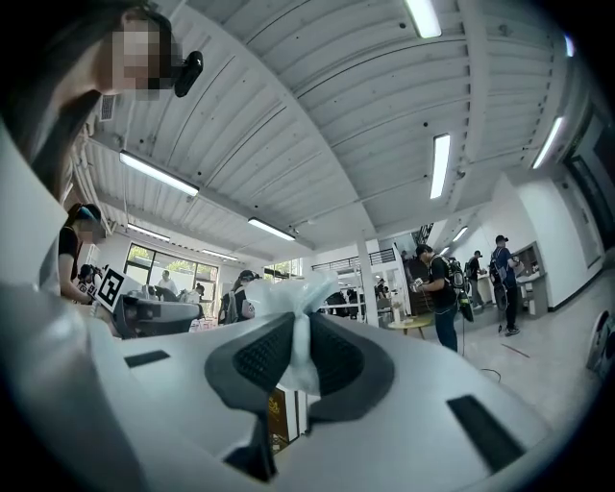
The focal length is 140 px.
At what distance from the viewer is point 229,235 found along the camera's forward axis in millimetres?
3694

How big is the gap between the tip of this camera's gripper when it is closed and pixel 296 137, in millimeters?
1924

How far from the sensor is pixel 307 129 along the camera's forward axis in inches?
49.47

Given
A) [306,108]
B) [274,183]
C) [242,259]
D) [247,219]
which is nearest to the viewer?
[306,108]

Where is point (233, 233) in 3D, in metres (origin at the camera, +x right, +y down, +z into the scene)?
(-1.922, -0.225, 3.610)

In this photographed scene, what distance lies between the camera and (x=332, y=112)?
1.23m

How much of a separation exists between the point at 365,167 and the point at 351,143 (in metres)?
0.48

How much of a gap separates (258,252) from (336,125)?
13.908 feet

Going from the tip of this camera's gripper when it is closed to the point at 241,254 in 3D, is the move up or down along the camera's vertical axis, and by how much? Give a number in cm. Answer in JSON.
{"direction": "down", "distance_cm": 33.1}

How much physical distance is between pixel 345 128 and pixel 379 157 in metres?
0.67

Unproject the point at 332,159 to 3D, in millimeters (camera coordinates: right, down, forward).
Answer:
(313, -1016, 1605)

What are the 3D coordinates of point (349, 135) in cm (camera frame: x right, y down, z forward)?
(52.0, -128.9, 148.2)

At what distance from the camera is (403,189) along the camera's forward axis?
90.22 inches

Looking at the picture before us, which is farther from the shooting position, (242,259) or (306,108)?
(242,259)

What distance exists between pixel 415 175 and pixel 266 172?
7.887ft

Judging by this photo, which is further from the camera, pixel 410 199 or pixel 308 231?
pixel 308 231

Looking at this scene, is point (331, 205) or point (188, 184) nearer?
point (188, 184)

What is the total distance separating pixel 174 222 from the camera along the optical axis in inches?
113.09

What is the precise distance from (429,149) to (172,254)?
7.06 metres

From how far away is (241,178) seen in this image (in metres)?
2.02

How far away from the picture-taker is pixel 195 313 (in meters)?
0.18

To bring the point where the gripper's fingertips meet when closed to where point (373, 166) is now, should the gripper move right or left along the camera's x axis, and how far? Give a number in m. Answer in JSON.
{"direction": "right", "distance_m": 1.000}

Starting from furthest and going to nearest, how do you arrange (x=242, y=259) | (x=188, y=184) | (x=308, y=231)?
(x=242, y=259), (x=308, y=231), (x=188, y=184)

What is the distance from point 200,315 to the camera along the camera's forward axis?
0.19 metres

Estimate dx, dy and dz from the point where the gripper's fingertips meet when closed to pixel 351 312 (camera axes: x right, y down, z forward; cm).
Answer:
(115.1, 174.1, 327.9)

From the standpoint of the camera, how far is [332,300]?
3.64 m

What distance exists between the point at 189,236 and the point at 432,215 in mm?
6141
